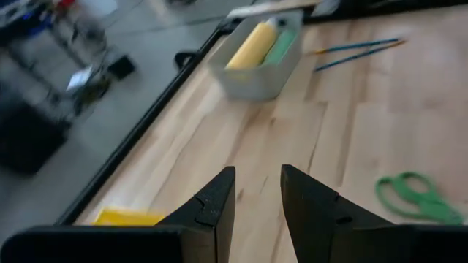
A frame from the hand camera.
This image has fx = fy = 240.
grip width for the yellow bottle @ [249, 55] - 50 mm.
